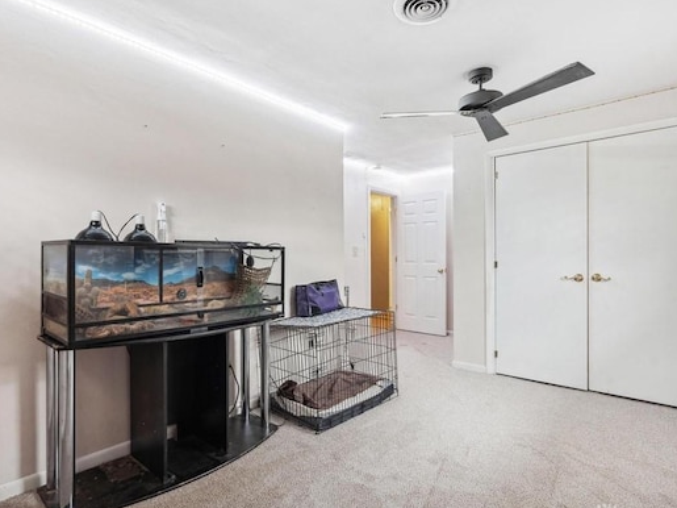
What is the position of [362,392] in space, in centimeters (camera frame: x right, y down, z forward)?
(18, 108, 301)

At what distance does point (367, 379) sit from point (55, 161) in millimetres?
2667

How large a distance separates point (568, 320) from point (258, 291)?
2785 millimetres

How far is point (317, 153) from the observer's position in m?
3.53

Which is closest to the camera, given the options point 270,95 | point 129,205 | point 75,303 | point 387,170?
point 75,303

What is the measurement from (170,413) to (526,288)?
10.5ft

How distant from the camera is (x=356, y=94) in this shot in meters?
3.00

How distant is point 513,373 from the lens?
3778 mm

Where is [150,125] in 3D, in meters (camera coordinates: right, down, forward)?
(-1.16, -0.79, 2.30)

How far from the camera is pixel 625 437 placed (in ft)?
8.48

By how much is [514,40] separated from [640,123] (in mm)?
1615

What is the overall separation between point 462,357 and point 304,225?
2.16 meters

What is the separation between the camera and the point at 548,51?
2.47 metres

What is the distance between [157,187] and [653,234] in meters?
3.67

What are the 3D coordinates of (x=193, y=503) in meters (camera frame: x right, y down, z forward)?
(-0.70, 1.20, 1.79)

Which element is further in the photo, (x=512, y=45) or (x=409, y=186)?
(x=409, y=186)

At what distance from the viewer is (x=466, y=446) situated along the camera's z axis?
240cm

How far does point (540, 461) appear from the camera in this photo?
2255 mm

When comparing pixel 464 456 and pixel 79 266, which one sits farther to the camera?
pixel 464 456

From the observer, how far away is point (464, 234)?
13.3ft

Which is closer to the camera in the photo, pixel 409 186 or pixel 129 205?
pixel 129 205

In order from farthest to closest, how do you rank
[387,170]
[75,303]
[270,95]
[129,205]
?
[387,170] > [270,95] > [129,205] > [75,303]

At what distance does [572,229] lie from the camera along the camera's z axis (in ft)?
11.4
